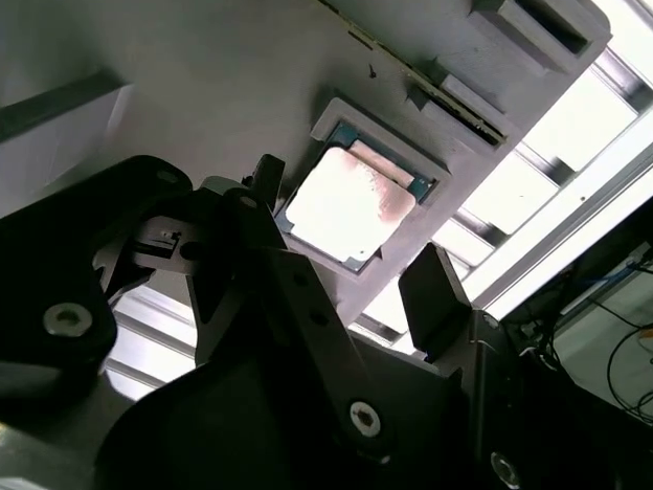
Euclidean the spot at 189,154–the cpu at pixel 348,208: 7.1 centimeters.
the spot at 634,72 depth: 16.1 centimeters.
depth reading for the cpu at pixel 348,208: 17.0 centimeters.
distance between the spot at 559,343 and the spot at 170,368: 122.8 centimeters.
